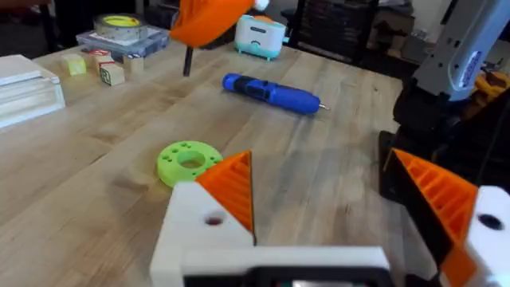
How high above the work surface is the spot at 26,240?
0.0 centimeters
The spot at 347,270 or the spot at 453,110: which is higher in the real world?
the spot at 347,270
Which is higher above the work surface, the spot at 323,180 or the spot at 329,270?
the spot at 329,270
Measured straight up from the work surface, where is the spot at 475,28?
23.4 centimeters
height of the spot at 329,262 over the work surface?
20.9 centimeters
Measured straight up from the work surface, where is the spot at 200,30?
22.6 centimeters
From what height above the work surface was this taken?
27.9 centimeters
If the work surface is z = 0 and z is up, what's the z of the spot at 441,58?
18.9 centimeters
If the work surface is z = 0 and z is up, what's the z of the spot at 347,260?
21.0 centimeters
